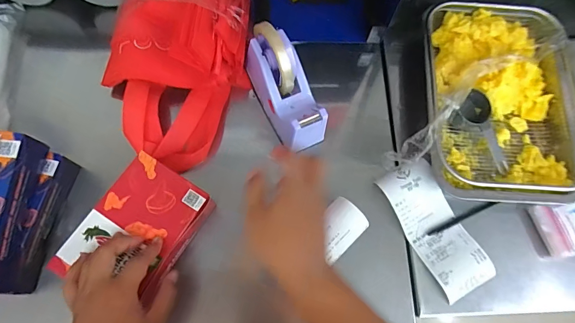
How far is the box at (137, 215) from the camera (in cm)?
46.4
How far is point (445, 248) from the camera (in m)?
0.502
